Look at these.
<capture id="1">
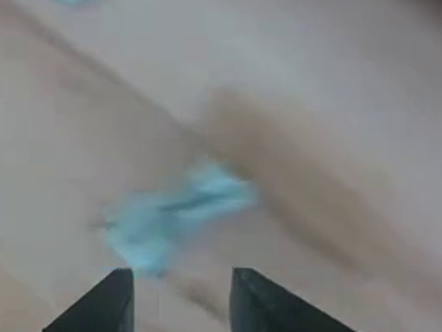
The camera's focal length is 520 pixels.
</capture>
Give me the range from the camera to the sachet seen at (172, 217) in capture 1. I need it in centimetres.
around 20.4 cm

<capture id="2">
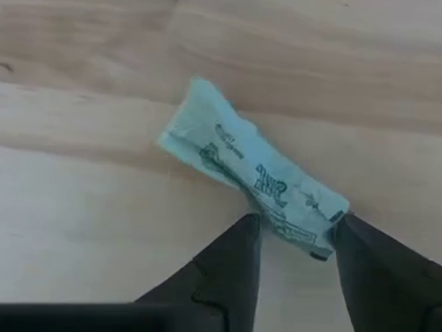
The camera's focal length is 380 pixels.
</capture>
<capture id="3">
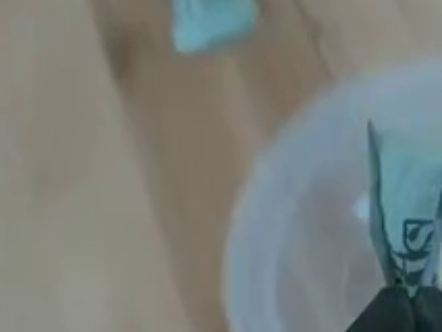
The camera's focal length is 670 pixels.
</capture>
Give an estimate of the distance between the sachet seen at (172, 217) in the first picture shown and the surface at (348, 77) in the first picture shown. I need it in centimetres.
around 8.5 cm

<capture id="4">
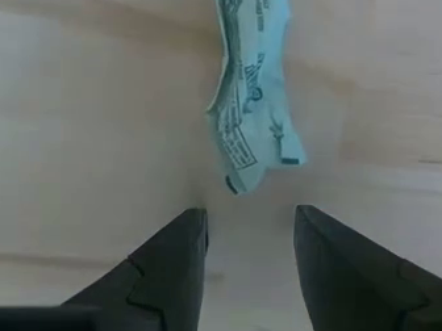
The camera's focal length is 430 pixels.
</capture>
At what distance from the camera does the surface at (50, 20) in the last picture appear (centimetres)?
around 9.2 cm

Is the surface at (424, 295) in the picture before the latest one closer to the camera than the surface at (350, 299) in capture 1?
yes

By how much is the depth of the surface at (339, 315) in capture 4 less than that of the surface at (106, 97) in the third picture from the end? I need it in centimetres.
3.0 cm

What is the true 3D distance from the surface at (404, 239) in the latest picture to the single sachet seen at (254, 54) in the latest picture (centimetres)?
around 6.7 cm

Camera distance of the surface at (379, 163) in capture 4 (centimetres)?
around 11.2 cm

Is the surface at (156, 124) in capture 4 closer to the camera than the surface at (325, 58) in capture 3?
yes

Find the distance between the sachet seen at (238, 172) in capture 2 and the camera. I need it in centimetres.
around 10.2 cm

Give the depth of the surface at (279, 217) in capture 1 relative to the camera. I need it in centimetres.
around 21.1 cm

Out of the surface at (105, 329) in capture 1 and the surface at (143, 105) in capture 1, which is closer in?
the surface at (105, 329) in capture 1

